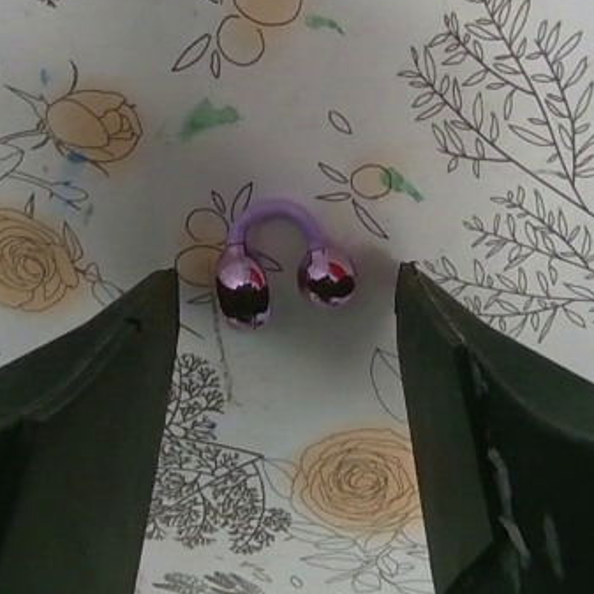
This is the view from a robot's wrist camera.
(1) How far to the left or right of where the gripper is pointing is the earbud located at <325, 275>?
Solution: Right 0.8 cm.
